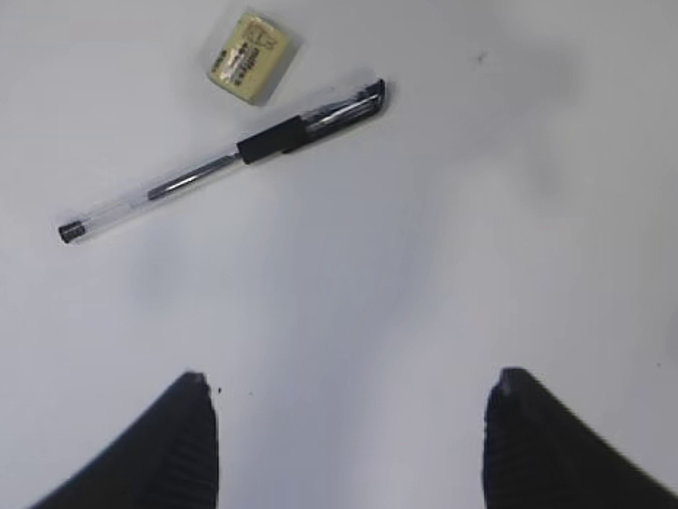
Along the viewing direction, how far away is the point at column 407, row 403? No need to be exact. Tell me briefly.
Estimated at 307 millimetres.

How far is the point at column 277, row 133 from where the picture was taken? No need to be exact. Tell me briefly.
It's 302 millimetres away.

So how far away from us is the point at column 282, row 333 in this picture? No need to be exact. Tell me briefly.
The point at column 282, row 333 sits about 309 millimetres away.

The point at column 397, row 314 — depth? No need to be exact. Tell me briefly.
The camera is 308 millimetres from the point at column 397, row 314.

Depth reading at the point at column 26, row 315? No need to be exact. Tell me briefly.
About 312 millimetres.

